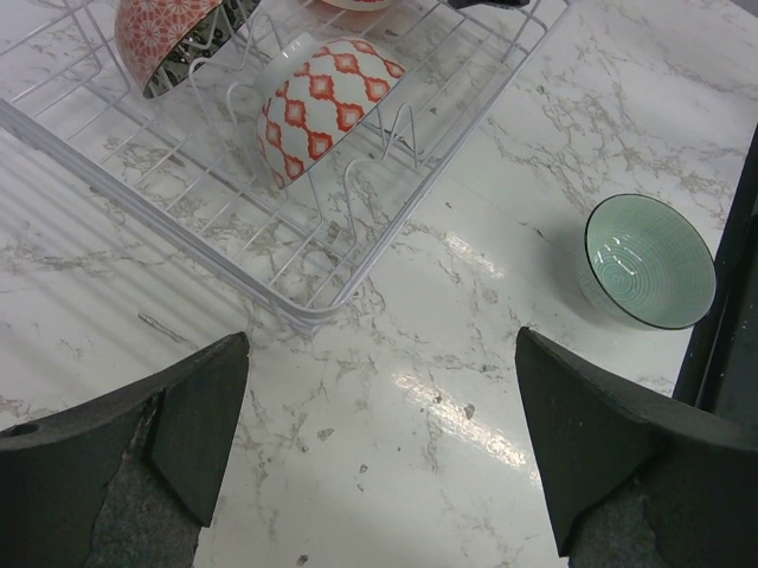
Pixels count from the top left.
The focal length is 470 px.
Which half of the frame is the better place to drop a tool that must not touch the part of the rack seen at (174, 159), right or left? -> right
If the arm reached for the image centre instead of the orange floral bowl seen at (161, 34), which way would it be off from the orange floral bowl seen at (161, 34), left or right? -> right
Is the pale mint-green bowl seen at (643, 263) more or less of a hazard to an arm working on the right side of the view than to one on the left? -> more
